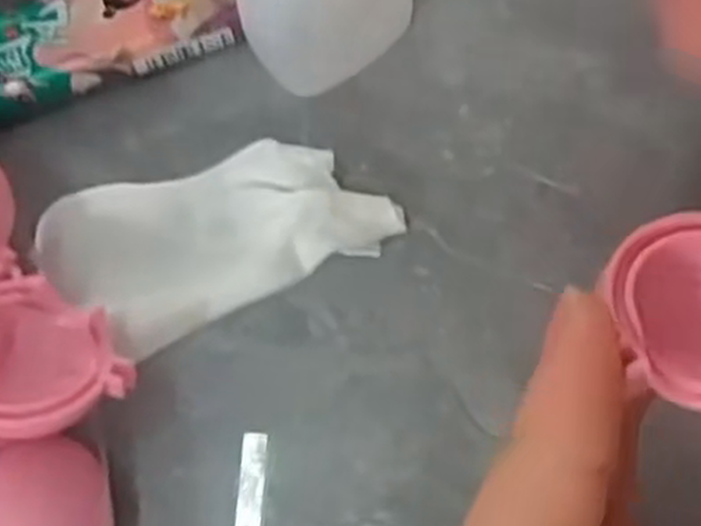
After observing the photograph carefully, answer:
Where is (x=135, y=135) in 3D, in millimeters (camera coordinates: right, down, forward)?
(-45, -27, 198)

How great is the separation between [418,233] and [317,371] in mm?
34

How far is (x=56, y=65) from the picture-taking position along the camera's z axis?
0.193 meters

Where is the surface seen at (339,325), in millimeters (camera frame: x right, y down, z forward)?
(-2, 12, 183)

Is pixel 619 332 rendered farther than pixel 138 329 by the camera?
No

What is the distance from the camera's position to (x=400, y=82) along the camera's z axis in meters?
0.197

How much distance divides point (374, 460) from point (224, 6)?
0.318 feet

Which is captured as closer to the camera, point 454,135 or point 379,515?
point 379,515

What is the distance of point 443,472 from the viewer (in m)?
0.172

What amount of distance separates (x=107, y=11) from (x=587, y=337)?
0.128m

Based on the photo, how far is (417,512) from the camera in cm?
17.0

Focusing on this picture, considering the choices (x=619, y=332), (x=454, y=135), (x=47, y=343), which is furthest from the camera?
(x=454, y=135)

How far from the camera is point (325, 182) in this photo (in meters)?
0.181

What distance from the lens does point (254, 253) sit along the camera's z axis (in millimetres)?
179

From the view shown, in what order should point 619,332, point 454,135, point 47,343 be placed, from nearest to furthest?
1. point 619,332
2. point 47,343
3. point 454,135

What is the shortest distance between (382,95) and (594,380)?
0.329ft

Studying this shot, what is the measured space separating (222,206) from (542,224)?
0.213 feet

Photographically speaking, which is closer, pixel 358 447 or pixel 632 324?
pixel 632 324

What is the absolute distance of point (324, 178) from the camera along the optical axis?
0.181m

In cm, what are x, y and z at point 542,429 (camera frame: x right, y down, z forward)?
(2.3, 2.0, 11.1)

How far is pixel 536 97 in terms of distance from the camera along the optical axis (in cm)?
19.4

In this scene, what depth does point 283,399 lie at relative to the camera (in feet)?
0.587

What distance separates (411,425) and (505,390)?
19mm
